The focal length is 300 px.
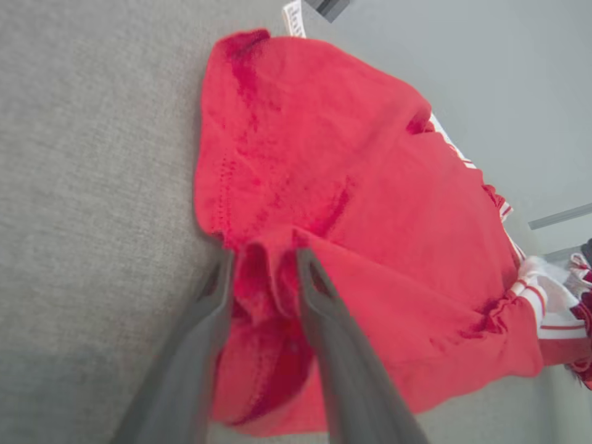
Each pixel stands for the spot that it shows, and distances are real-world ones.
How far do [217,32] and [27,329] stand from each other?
6.97 inches

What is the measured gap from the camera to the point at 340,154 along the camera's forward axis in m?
0.17

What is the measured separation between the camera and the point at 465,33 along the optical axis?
599 mm

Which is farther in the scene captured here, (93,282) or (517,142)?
(517,142)

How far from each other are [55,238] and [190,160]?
0.209 feet

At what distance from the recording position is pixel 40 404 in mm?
74

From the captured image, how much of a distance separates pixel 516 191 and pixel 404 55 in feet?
2.09

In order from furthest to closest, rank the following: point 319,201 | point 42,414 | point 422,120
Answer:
point 422,120 → point 319,201 → point 42,414

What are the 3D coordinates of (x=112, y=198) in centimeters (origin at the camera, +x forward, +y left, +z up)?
(10.6, 6.8, 0.9)

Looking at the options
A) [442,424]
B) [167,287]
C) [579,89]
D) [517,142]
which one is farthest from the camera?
[517,142]

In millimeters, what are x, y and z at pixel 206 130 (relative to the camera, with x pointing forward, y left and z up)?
(130, 39, 40)

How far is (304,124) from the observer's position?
0.16 m

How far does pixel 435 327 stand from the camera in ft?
0.58

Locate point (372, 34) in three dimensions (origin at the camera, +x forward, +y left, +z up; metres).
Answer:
(0.607, -0.148, 0.363)

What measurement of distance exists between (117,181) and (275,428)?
109 mm

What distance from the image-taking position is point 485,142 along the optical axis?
2.723ft

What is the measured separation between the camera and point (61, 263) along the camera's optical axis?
8.9 centimetres

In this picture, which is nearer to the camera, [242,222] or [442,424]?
[242,222]

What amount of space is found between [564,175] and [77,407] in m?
1.20

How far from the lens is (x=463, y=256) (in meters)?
0.23

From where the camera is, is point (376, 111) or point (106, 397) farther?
point (376, 111)

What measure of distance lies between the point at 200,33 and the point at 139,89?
2.46 inches

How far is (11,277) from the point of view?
0.08 metres
